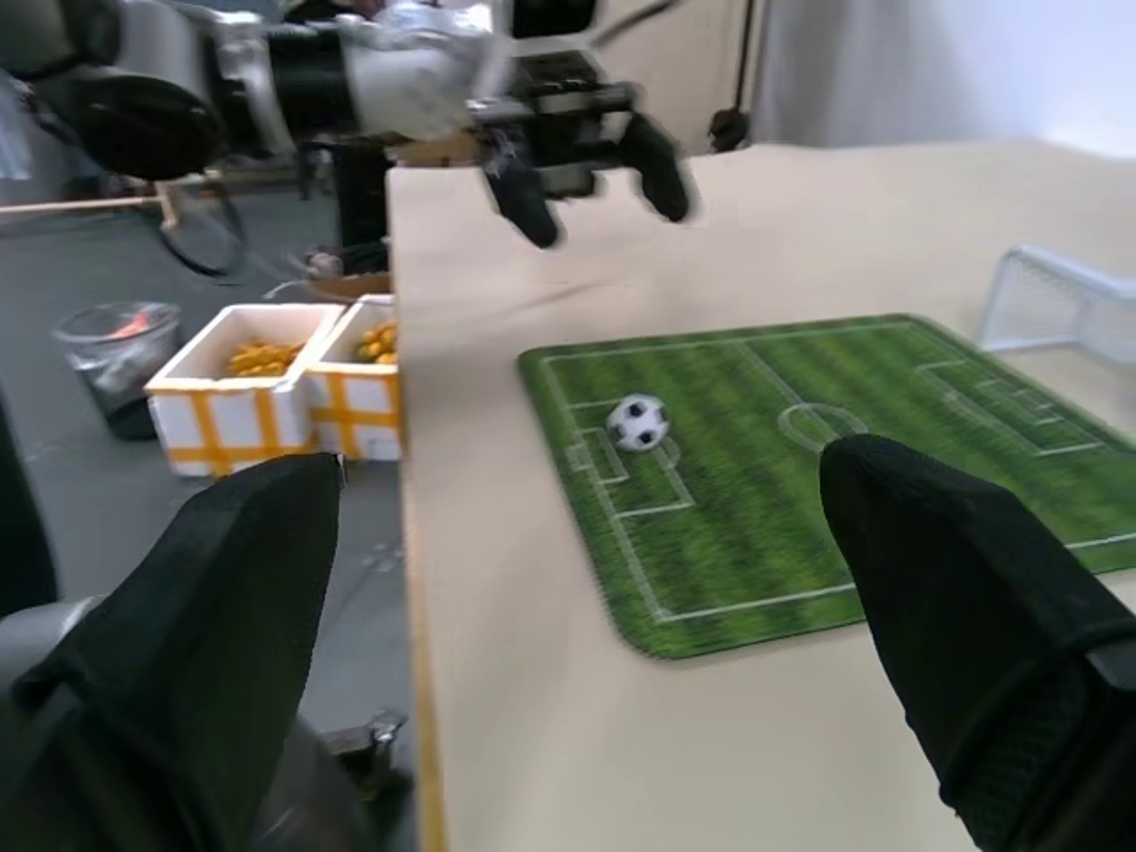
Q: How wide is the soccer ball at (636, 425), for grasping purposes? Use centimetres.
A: 2.4
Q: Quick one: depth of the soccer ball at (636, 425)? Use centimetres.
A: 27.8
